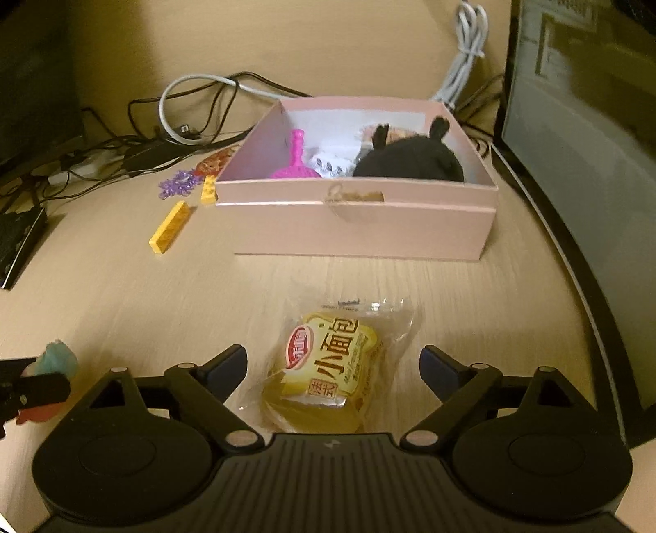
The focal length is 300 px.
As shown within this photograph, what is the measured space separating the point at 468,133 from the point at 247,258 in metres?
0.345

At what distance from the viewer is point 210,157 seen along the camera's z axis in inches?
13.11

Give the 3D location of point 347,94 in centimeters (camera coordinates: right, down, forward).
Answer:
(2.4, -25.4, 36.2)

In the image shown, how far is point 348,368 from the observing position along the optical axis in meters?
0.134

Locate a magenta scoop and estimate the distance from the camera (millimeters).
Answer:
(297, 158), 302 millimeters

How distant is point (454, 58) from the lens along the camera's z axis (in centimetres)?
30.0

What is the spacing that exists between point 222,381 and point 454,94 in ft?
1.316

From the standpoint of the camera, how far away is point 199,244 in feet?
0.841

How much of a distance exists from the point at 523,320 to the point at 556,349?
0.113 feet

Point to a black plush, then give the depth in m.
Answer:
(410,158), 0.206 m

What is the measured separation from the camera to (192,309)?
0.210 metres

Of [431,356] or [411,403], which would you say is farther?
[411,403]

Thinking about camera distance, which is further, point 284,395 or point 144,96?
point 144,96

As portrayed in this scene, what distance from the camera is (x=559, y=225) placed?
201 millimetres

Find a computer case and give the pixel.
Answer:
(582, 144)

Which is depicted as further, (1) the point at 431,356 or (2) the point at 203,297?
(2) the point at 203,297

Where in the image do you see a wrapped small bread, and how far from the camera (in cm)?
[328, 369], 13.3 cm

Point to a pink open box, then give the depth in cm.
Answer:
(357, 222), 20.8 cm

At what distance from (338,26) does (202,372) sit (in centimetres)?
41.1

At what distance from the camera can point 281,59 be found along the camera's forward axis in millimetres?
330

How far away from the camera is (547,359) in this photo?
0.540ft

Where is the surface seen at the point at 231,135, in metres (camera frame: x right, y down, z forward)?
(-0.149, -0.219, 0.407)
